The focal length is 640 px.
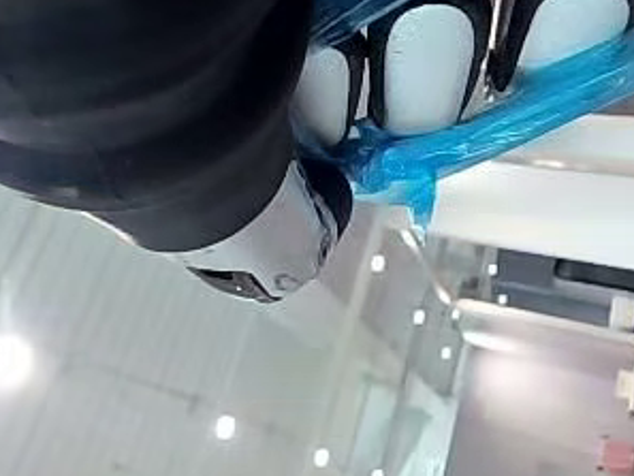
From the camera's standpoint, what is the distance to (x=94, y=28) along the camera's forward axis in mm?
62

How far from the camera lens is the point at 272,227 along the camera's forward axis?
0.126m

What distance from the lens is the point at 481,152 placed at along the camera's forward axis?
139mm

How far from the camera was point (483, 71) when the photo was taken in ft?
0.421

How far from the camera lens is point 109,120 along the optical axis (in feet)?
0.262

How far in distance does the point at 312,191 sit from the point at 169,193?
45 millimetres

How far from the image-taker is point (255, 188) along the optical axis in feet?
0.360

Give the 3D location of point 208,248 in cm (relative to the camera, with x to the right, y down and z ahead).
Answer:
(-2.1, 0.2, 12.2)

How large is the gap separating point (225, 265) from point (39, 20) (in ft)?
0.255

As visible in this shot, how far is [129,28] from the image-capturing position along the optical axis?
64 millimetres

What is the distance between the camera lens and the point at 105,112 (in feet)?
0.251

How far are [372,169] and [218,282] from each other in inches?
1.66

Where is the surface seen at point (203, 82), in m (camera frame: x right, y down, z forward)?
(-0.014, -0.020, 0.081)

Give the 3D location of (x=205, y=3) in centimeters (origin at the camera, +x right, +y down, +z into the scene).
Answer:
(-1.1, -2.4, 6.5)

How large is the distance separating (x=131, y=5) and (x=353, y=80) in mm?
60

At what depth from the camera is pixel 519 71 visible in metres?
0.127
